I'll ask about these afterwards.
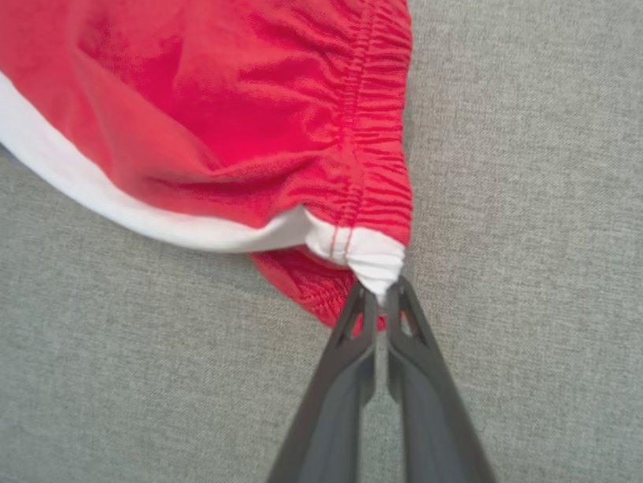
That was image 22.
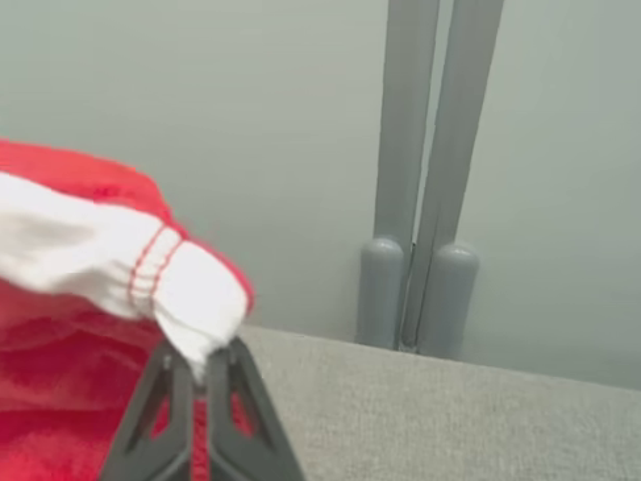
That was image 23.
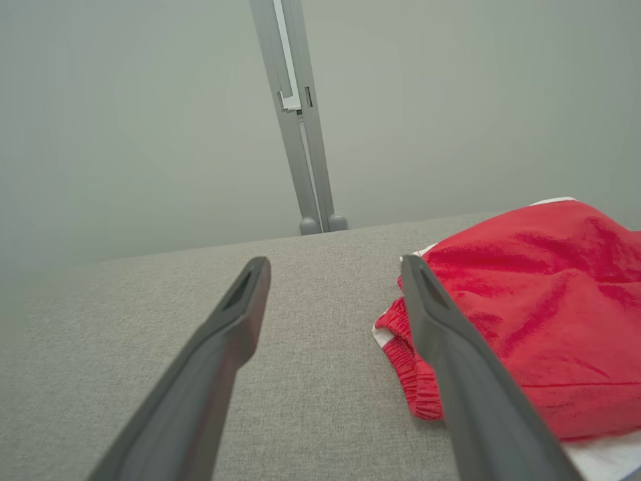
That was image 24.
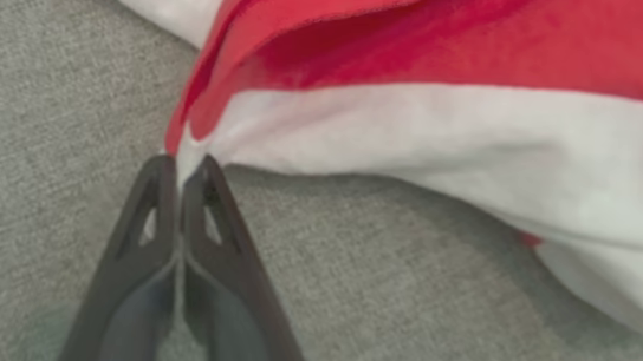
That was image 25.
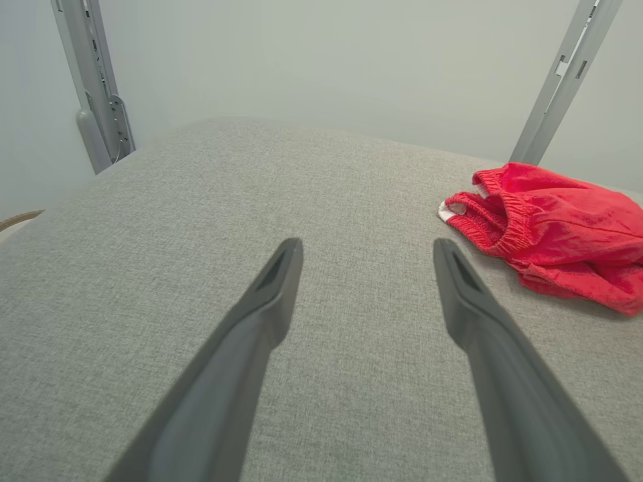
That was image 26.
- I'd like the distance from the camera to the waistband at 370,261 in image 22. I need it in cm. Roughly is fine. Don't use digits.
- Ten centimetres
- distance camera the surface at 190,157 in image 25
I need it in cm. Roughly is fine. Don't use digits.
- Ten centimetres
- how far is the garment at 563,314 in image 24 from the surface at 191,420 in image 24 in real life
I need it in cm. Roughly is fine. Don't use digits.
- Twenty centimetres
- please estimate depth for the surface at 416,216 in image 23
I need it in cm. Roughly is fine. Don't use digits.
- Sixty-three centimetres
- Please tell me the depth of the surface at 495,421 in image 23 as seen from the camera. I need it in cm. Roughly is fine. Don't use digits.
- Thirty-five centimetres
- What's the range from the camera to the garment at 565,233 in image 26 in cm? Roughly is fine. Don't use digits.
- Twenty-two centimetres
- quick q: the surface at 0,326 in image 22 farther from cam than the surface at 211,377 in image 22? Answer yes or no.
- Yes
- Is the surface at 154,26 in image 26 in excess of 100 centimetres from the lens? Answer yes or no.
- No
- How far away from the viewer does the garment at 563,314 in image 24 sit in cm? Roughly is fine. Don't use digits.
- Eighteen centimetres
